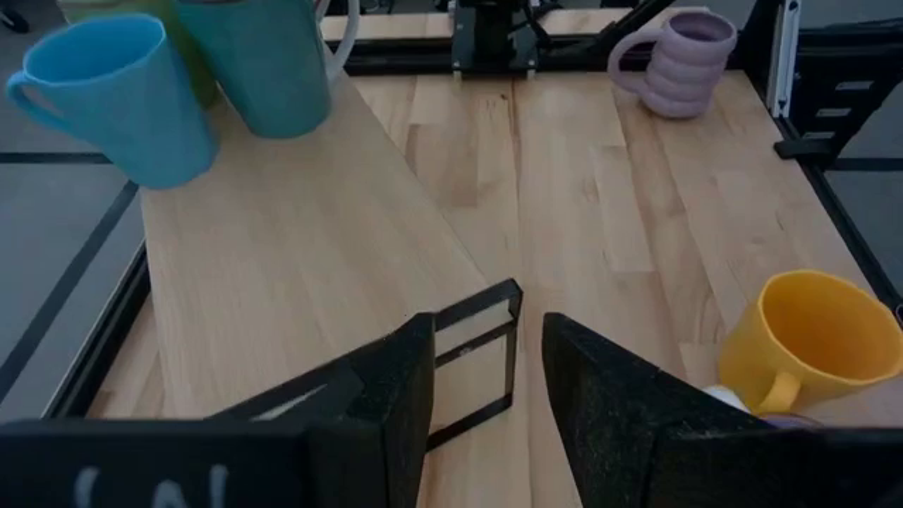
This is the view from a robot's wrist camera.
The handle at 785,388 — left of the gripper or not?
No.
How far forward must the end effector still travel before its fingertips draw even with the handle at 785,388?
15.5 cm from the fingertips.
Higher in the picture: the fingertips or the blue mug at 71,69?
In the picture, the blue mug at 71,69 appears higher than the fingertips.
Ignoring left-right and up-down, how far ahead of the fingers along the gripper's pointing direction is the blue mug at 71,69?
About 24.8 cm, forward only.
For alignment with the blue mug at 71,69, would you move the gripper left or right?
Left, no doubt.
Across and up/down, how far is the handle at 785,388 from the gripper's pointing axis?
Move the gripper 20.7 cm to the right and 12.7 cm down.
